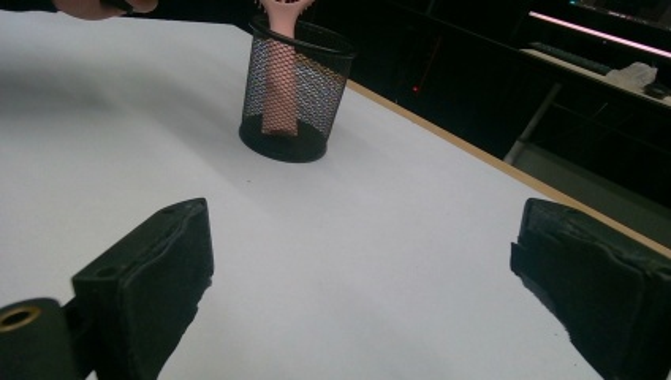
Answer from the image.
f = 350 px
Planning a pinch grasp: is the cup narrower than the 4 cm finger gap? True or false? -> false
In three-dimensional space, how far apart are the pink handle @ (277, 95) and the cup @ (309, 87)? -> 2.6 cm
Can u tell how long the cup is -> 12.4 cm
